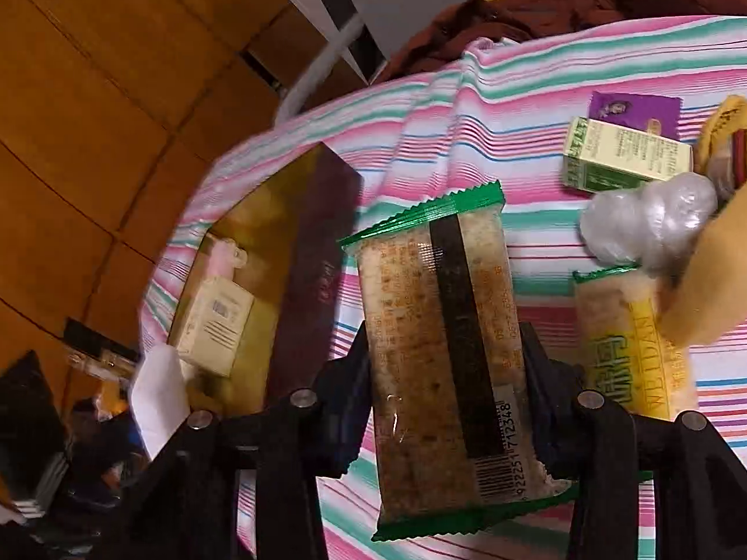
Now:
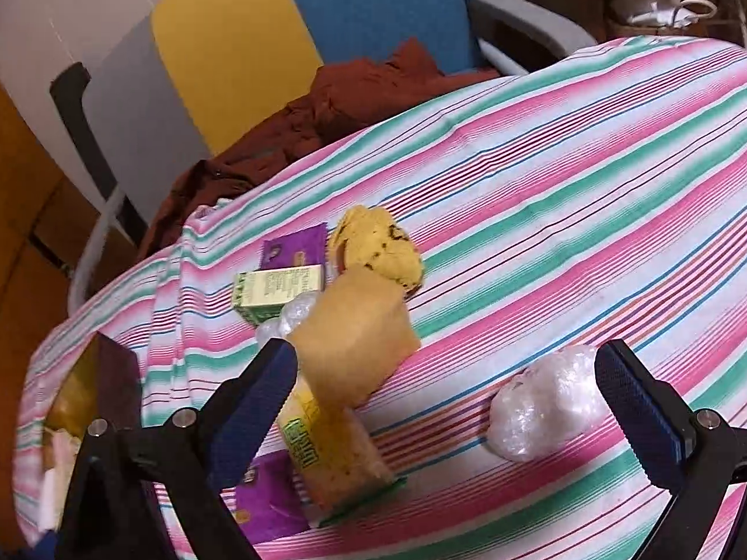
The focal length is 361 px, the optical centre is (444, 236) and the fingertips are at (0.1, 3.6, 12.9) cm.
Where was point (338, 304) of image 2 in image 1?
out of view
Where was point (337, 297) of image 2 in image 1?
out of view
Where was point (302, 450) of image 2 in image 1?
[613, 382]
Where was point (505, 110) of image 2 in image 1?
out of view
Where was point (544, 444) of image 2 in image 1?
out of view
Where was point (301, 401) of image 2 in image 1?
[632, 313]
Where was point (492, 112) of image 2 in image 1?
out of view
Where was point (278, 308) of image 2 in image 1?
[634, 180]
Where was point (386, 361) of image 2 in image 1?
out of view
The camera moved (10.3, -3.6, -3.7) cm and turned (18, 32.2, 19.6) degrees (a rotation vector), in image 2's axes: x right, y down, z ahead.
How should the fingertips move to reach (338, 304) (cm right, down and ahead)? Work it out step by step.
Same point in image 1: out of view, so can't triangulate
Estimated depth ≈ 18.5 cm
Right of the camera ≈ -5.7 cm
Down from the camera ≈ 3.7 cm
Offset = (right, down, depth) − fingertips = (-5.7, 3.7, 18.5) − (0.1, 3.6, 12.9) = (-5.8, 0.1, 5.6) cm
Between the fingers? no
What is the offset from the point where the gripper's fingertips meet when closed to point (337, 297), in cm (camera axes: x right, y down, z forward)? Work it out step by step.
Same point in image 1: out of view, so can't triangulate
Estimated depth ≈ 18.7 cm
Right of the camera ≈ -5.8 cm
Down from the camera ≈ 3.3 cm
Offset = (right, down, depth) − fingertips = (-5.8, 3.3, 18.7) − (0.1, 3.6, 12.9) = (-5.9, -0.3, 5.8) cm
Between the fingers? no
